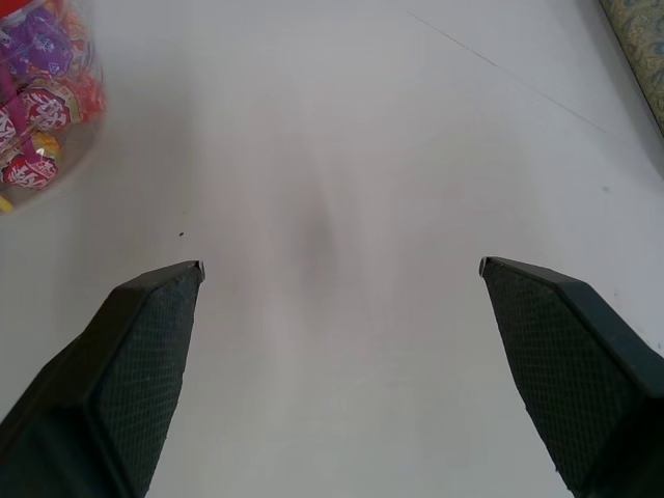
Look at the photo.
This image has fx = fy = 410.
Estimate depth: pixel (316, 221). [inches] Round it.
Around 8in.
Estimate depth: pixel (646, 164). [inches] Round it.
Around 10in.
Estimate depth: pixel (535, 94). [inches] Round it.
Around 10in.
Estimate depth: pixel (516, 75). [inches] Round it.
Around 10in.
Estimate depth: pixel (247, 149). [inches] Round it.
Around 8in.
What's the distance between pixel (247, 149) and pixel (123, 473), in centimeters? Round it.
Around 16cm.
